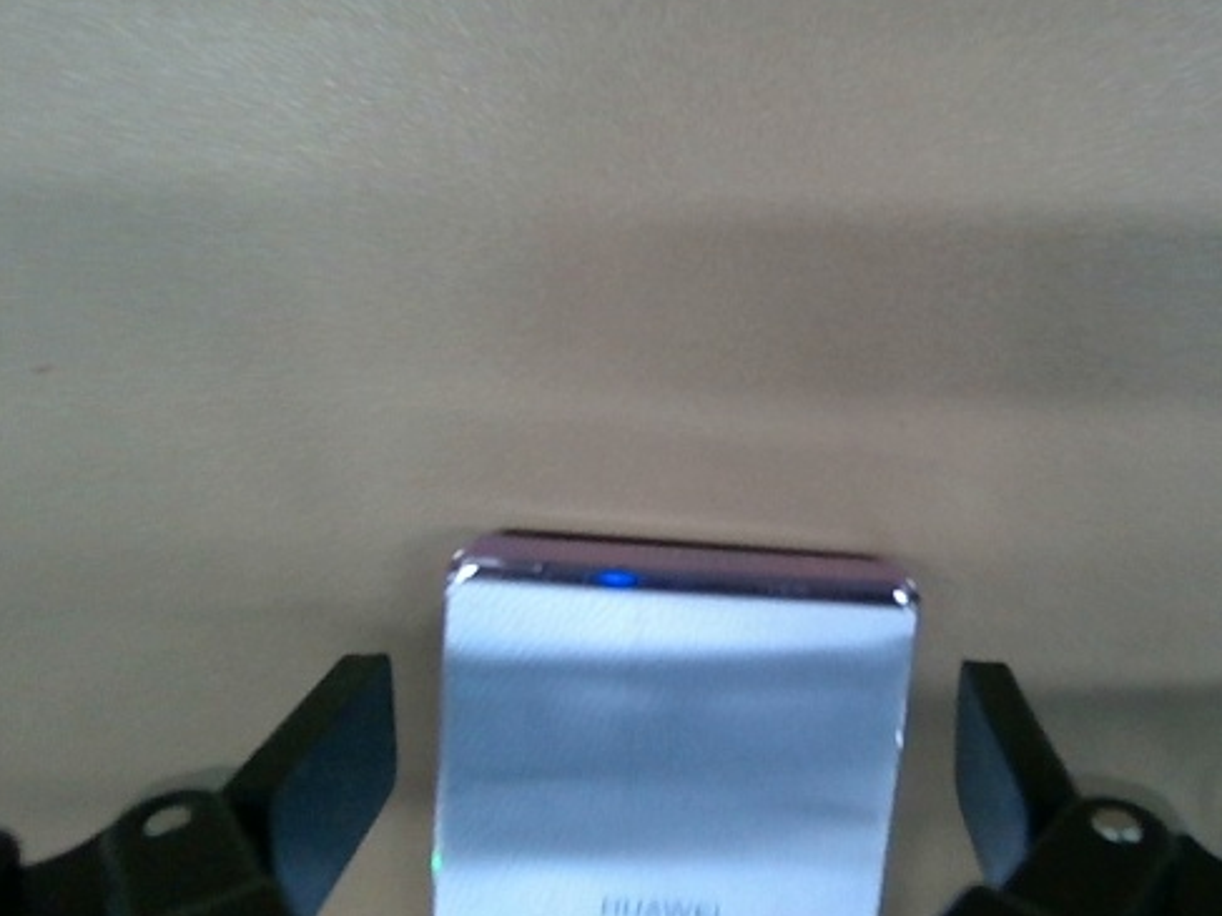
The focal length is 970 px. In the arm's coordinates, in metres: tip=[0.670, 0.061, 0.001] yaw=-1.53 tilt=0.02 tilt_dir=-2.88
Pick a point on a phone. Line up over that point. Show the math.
Phone: pixel (676, 731)
Spot straight below the gripper: (685, 686)
Error right in the image ≈ -0.001 m
Error up in the image ≈ -0.003 m
Image right, in the arm's axes = (cos(yaw), sin(yaw)) = (cos(-1.53), sin(-1.53)) = (0.041, -0.999)
Image up, in the arm's axes = (-sin(yaw), cos(yaw)) = (0.999, 0.041)
Move = error right * image right + error up * image up = -0.001 * (0.041, -0.999) + (-0.003) * (0.999, 0.041) = (-0.003, 0.001) m
Target = tip + move = (0.670, 0.061) + (-0.003, 0.001) = (0.667, 0.062) m
Distance to move = sqrt((-0.003)^2 + 0.001^2) = 0.003 m
Lined up already (within 0.02 m)? 0.003 < 0.02, so yes
